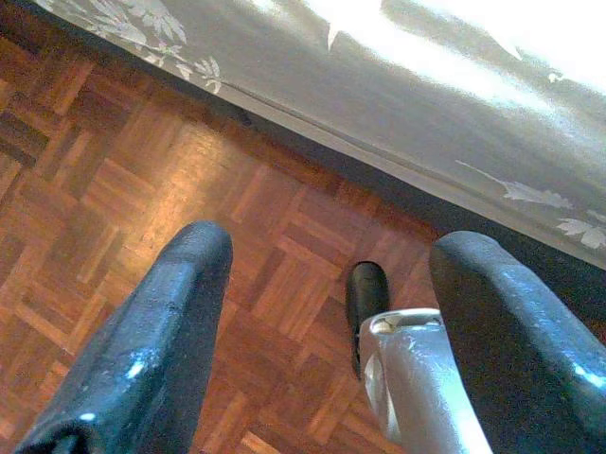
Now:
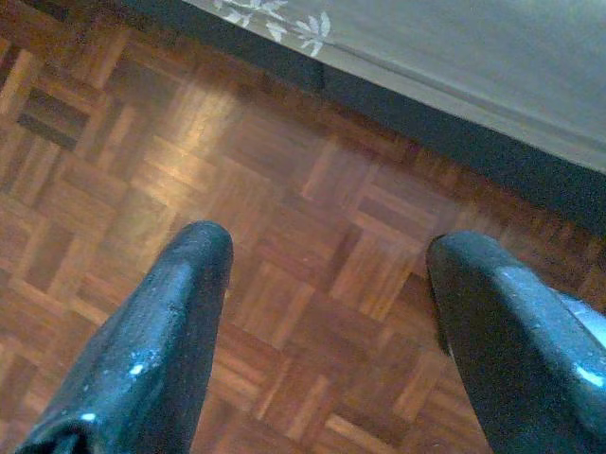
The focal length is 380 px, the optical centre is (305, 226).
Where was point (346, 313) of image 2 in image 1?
[266, 332]
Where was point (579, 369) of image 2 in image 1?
on the gripper
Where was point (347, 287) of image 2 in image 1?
[269, 307]
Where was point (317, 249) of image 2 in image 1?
[243, 269]
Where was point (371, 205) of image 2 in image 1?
[295, 231]
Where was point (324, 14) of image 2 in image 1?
[211, 58]
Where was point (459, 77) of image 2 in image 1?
[315, 115]
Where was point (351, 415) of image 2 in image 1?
[266, 434]
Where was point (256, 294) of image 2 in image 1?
hidden
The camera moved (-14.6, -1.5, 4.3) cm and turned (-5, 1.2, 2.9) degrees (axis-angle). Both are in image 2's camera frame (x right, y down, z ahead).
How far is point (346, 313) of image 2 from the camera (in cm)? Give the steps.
Same point in image 1: (266, 332)
Lens distortion: small
Without the rotation = (266, 332) rotated by (5, -1.2, -2.9) degrees = (263, 299)
Parallax in x = 263 - 346 = -83 px
Pixels from centre = 263 - 305 = -42 px
Depth = (focal length × move right - pixels from centre × move ahead) / parallax = (380 × (-14.6) - (-42) × 4.3) / (-83) = (-5548 - (-180.6)) / (-83) = -5367.4 / (-83) = 64.7 cm
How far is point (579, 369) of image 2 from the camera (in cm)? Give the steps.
Same point in image 1: it moves with the camera, so can't triangulate
Depth by eye ≈ 5.4 cm
